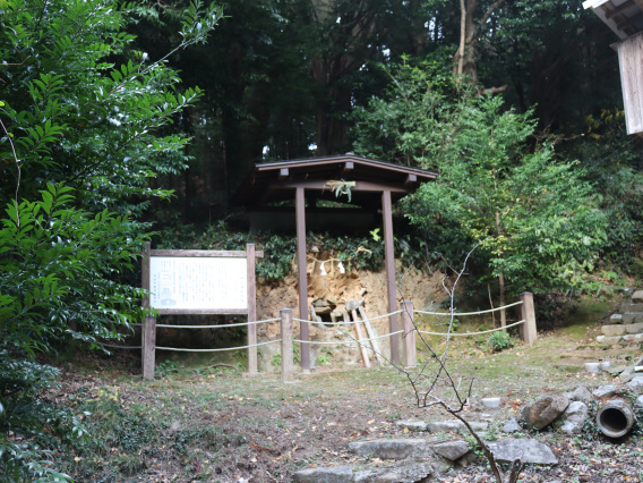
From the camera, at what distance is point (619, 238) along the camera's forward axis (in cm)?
1335

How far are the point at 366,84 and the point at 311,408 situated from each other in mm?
11677

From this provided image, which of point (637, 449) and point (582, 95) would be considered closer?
point (637, 449)

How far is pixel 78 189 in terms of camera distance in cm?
428

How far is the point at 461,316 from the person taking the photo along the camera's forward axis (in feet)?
39.7

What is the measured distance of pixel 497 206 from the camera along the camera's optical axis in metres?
11.3

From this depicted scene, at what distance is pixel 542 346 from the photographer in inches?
390

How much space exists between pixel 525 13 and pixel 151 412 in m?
14.0

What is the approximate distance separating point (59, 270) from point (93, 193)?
132 centimetres

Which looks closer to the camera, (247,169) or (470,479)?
(470,479)

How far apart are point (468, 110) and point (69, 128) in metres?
10.9

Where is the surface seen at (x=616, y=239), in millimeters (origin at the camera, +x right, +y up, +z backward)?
(7035, 41, -13408)

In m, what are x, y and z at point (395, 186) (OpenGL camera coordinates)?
(1.42, 1.05, -10.77)

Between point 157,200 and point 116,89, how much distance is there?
9.36 m

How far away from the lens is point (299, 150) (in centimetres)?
1803

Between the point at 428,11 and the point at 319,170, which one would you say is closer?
the point at 319,170

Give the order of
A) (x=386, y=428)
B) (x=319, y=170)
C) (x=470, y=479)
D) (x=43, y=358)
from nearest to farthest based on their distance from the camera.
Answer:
1. (x=470, y=479)
2. (x=386, y=428)
3. (x=43, y=358)
4. (x=319, y=170)

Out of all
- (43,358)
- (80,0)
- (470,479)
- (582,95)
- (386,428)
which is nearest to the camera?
(80,0)

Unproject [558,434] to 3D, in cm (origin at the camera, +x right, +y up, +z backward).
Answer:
(236, -192, -560)

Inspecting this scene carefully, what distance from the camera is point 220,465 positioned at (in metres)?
5.48

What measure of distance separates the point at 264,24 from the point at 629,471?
1079 centimetres

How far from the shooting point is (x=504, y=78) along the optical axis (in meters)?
16.9

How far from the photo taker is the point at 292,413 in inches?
260
